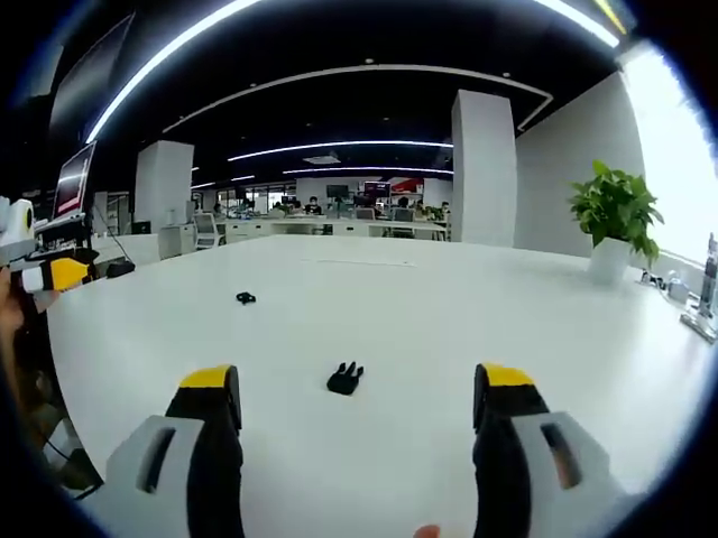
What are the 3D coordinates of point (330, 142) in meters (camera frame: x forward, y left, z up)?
(4.418, 0.579, 2.627)

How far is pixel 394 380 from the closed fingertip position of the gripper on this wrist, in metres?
0.055

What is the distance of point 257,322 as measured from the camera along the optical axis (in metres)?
0.253

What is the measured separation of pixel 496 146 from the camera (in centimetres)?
261.0

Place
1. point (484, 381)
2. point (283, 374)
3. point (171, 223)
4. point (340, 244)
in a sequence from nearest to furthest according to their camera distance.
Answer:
point (484, 381) → point (283, 374) → point (340, 244) → point (171, 223)

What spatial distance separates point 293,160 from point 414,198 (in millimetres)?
3071

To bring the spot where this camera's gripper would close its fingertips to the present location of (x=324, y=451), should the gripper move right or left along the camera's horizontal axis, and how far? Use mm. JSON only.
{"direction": "left", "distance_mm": 30}

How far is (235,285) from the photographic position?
374 mm

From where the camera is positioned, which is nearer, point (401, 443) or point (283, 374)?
point (401, 443)

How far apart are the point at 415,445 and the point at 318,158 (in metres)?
5.594

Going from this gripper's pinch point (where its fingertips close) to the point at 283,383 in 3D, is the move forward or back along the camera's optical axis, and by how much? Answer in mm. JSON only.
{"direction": "forward", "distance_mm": 31}

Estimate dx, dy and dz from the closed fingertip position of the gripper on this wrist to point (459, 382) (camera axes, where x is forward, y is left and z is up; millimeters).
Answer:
(31, -70, -36)

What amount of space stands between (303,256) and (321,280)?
0.254m

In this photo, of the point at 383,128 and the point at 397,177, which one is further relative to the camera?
the point at 397,177

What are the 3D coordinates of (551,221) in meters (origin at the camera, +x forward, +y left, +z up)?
(2.232, -2.497, 0.602)

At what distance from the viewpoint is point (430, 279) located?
44.0 centimetres

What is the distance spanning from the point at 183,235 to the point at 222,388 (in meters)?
4.200

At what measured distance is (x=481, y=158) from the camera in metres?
2.714

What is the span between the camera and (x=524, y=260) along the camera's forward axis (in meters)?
0.674

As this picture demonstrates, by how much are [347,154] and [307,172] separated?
3.556 feet

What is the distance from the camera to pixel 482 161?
272.2 centimetres

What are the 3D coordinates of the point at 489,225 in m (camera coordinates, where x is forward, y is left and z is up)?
(2.853, -1.820, 0.583)

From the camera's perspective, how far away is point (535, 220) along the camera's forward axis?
2636mm

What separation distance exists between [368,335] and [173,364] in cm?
20.0

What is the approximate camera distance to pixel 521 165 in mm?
2946

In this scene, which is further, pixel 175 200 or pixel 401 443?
pixel 175 200

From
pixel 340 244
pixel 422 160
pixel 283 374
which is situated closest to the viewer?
pixel 283 374
